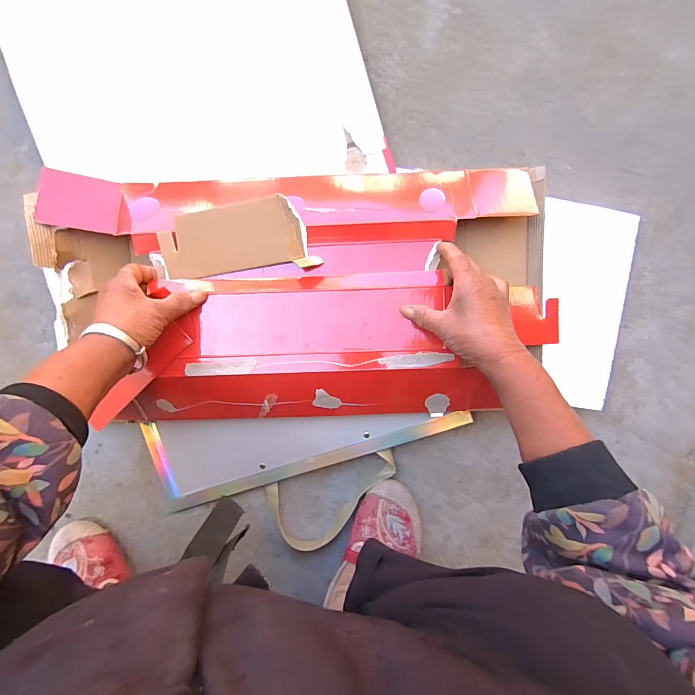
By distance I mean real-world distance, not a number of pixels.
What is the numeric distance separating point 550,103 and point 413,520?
58.7 centimetres

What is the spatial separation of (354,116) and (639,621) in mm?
539

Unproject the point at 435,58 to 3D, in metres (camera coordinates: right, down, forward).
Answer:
(0.116, -0.381, 0.468)

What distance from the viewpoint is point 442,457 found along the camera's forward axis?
1.643 feet

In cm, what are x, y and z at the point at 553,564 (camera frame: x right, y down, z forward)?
(18.0, 19.0, 31.0)

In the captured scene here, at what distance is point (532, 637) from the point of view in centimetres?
16.2

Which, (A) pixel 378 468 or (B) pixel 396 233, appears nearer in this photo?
(B) pixel 396 233

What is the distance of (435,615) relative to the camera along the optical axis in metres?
0.198

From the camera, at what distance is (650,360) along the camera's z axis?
505mm

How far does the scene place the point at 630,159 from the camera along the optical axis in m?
0.502

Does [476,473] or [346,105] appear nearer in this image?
[346,105]

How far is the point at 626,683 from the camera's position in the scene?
14.2 cm

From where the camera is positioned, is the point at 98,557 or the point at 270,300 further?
the point at 98,557

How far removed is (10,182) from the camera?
1.484 feet

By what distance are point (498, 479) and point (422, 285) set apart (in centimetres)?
30.9

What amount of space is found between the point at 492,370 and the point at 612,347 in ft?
0.789

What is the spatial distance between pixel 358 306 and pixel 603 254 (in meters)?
0.349

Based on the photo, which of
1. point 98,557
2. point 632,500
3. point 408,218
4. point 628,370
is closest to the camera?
point 632,500

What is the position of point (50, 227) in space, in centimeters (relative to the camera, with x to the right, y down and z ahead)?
(-32.4, -13.1, 38.7)

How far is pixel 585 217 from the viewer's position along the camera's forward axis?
496 mm

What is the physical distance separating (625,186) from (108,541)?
0.854 m

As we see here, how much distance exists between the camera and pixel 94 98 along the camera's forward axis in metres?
0.452

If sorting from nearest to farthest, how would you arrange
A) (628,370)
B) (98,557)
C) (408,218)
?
(408,218) < (98,557) < (628,370)
